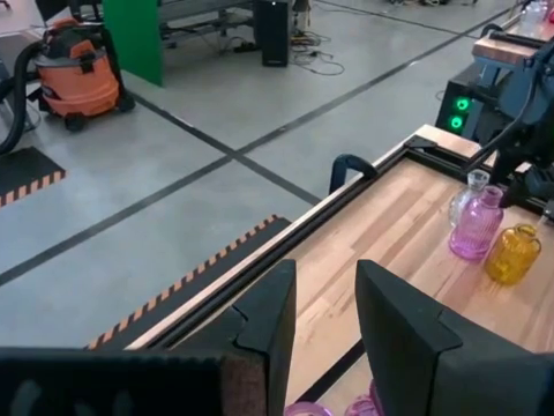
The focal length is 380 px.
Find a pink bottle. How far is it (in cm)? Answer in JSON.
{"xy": [483, 214], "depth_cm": 59.6}
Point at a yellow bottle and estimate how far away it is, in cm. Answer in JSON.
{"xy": [516, 250], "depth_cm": 56.9}
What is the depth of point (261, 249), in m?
0.639
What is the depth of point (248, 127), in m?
2.722
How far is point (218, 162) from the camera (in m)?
2.380
